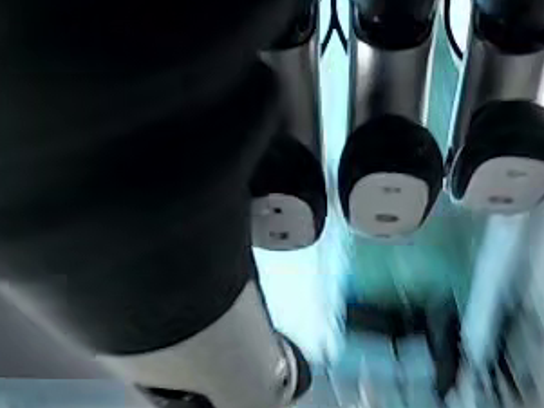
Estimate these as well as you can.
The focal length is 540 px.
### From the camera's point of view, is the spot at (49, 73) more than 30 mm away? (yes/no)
yes

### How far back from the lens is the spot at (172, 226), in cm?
It's roughly 9.3 cm from the lens.

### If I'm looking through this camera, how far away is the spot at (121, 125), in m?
That's 0.068 m.

